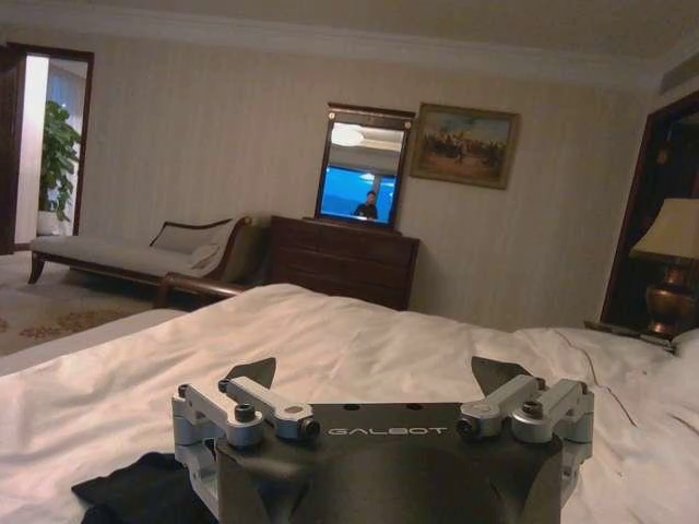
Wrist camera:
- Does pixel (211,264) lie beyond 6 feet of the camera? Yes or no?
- yes
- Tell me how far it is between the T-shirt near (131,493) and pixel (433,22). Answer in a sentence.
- The distance is about 11.6 feet.
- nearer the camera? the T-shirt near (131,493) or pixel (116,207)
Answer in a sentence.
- It looks like the T-shirt near (131,493) is nearer.
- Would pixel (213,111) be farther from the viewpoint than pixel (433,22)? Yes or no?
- yes
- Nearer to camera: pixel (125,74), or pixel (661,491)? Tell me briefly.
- Pixel (661,491), it seems.
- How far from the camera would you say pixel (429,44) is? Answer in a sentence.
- I'd estimate 11.6 feet.
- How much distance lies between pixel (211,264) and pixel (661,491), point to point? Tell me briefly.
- ~9.9 feet
